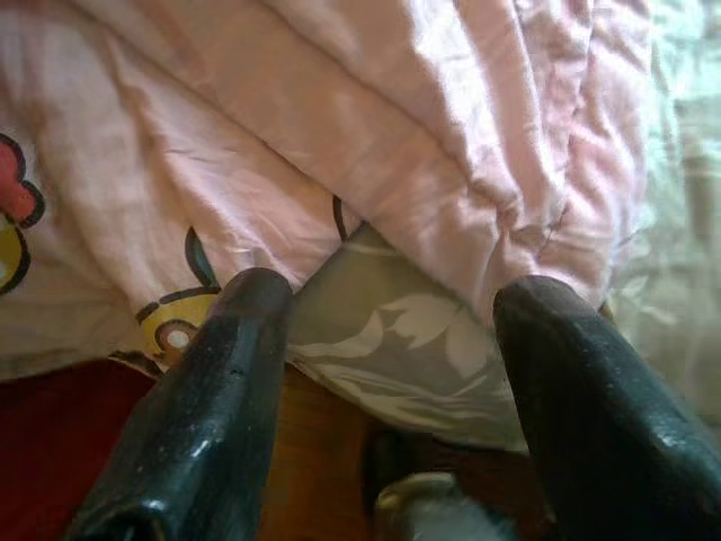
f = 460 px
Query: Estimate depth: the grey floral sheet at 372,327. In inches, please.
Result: Approximately 11.5 in.
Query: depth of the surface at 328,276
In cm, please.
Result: 26.8 cm, roughly.
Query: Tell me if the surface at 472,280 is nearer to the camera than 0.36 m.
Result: yes
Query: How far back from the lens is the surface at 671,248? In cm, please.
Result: It's about 27.2 cm away.
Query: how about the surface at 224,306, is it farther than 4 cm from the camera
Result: yes
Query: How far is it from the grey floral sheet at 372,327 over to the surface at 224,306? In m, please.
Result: Roughly 0.216 m.
